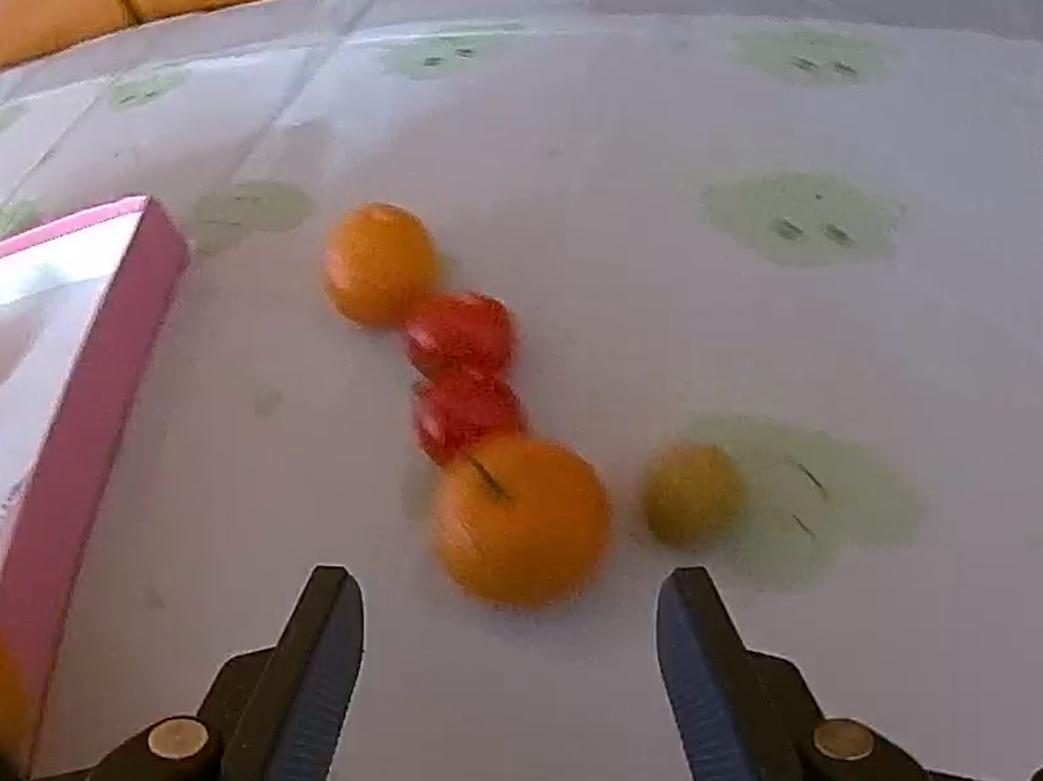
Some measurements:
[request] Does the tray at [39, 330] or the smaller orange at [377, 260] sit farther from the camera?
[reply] the tray
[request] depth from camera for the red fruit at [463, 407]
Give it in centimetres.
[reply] 20 centimetres
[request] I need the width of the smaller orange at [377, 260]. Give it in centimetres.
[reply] 4 centimetres
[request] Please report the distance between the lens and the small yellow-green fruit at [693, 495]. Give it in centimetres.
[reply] 17 centimetres
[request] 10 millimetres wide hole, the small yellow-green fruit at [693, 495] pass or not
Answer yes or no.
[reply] no
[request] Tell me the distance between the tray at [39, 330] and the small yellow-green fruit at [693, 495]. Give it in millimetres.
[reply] 280 millimetres
